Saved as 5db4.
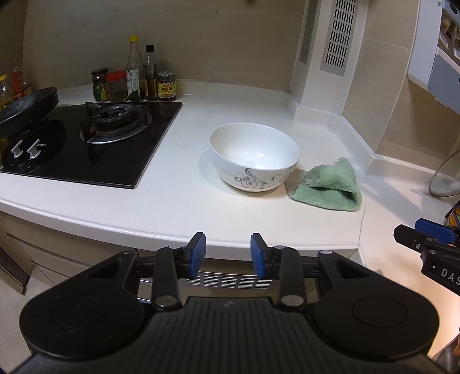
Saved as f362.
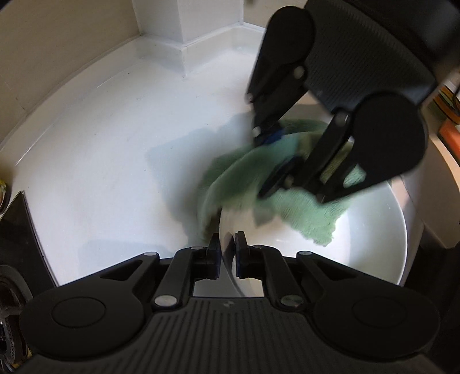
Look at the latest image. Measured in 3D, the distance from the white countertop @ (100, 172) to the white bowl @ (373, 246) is 320 mm.
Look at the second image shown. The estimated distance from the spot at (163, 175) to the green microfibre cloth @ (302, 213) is 150 mm.
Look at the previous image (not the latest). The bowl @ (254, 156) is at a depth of 427 mm.
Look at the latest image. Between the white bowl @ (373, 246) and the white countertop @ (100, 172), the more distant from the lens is the white countertop.
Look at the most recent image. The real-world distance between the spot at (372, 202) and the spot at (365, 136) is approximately 107 mm.
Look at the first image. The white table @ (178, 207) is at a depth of 329 mm.
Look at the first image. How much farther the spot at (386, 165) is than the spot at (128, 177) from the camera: 77 mm.
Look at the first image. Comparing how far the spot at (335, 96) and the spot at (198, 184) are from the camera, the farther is the spot at (335, 96).
